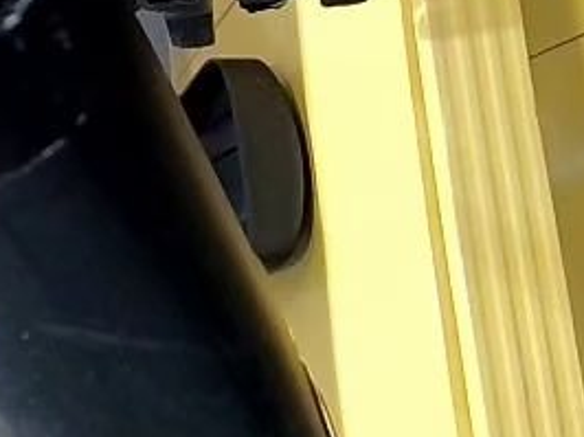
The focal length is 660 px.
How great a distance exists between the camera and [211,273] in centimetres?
6.7

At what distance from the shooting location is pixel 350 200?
0.348m

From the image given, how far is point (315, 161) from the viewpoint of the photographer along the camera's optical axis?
1.238 ft

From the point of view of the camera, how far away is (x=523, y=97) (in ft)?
0.943

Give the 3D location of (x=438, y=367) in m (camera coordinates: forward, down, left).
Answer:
(0.291, 0.060, -0.057)

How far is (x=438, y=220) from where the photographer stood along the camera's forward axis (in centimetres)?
28.6

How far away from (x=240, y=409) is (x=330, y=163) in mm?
297

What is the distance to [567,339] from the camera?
28.7 centimetres

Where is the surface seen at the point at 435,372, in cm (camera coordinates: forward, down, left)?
(29.3, 6.2, -5.7)

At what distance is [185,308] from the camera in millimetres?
65

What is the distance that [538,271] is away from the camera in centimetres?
28.5

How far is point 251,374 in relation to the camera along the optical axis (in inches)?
2.79

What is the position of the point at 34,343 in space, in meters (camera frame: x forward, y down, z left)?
(0.061, 0.012, 0.024)

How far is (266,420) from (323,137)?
302 millimetres

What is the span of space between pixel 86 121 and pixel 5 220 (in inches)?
0.44
